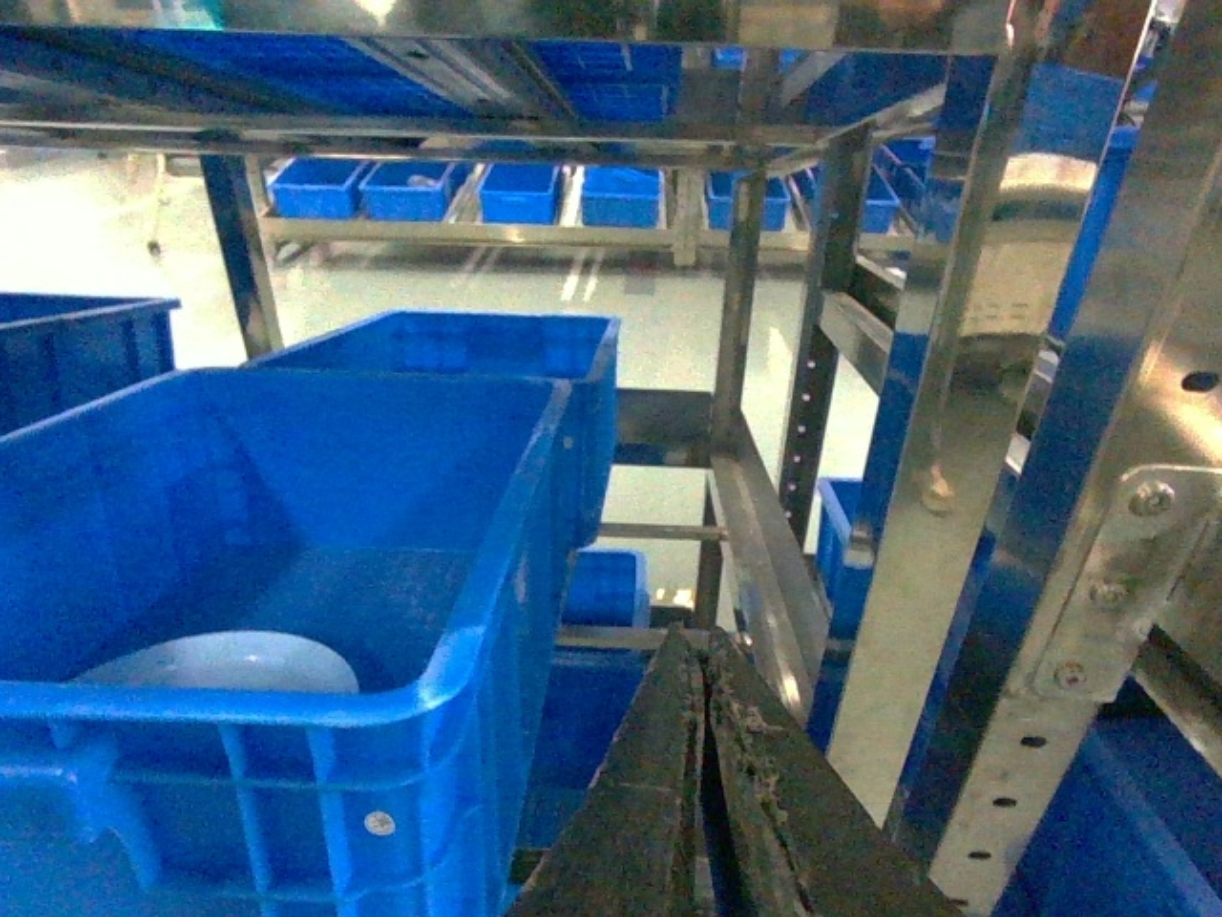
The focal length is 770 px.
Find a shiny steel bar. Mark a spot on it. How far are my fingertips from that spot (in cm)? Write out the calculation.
Where the fingertips would meet: at (692, 648), depth ~ 10.1 cm
Shiny steel bar: at (974, 297), depth ~ 24.4 cm
Forward = object depth - fingertip depth = 24.4 - 10.1 = 14.3 cm
Right of the fingertips ~ 10.3 cm
Down from the fingertips ~ -8.0 cm
Distance = sqrt(forward**2 + right**2 + down**2) = sqrt(14.3**2 + 10.3**2 + (-8.0)**2) = 19.4 cm
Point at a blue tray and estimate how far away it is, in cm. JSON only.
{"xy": [434, 583], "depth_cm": 64.3}
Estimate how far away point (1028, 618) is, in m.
0.340
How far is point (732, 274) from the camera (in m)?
0.991
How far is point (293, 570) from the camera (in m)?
0.655
